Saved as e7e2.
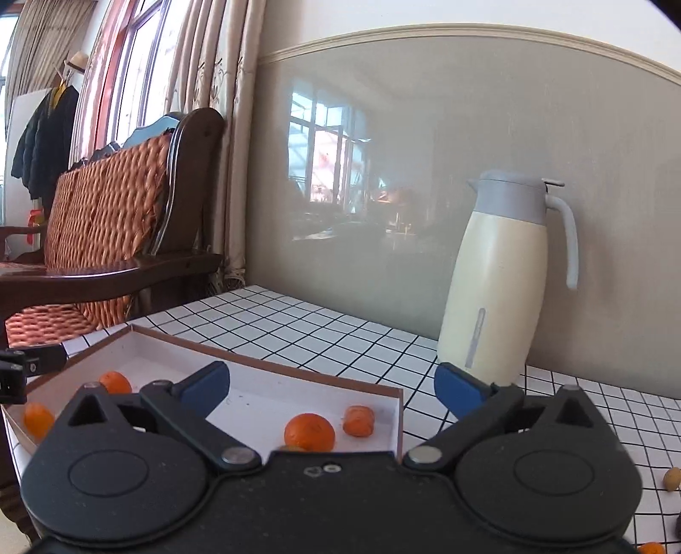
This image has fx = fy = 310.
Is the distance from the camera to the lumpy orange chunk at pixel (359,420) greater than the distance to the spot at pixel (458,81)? No
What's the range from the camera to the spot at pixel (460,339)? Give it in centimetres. 37.6 centimeters
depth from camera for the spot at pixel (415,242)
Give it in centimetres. 52.7 centimeters
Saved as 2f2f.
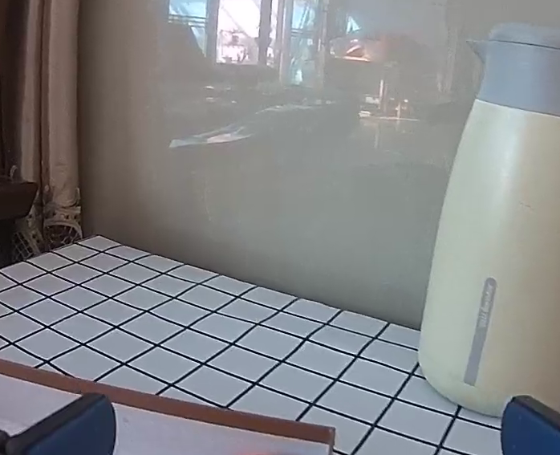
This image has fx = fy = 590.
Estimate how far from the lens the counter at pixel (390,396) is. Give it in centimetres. 42.1 centimeters
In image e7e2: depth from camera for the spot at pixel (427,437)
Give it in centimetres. 28.1 centimeters
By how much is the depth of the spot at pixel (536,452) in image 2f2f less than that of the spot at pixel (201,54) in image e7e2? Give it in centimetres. 50.4 centimeters
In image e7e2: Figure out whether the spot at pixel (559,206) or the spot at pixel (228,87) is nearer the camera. The spot at pixel (559,206)
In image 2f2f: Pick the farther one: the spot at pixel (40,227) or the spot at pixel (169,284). The spot at pixel (40,227)
